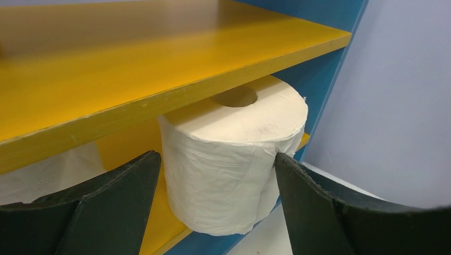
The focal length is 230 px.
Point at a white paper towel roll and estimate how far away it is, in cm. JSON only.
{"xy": [224, 141], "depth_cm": 12.6}
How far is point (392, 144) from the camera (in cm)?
41.5
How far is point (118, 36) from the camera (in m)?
0.154
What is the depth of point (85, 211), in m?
0.072
